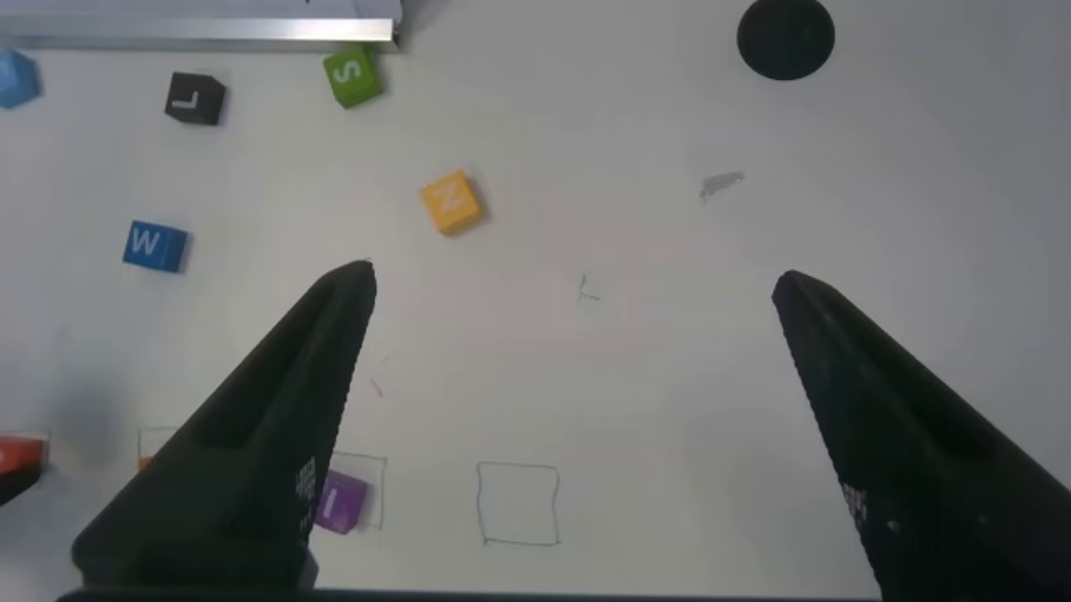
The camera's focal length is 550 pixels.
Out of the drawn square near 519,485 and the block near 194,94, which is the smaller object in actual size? the block
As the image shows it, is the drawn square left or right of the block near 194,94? right
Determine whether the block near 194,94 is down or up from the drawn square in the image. up
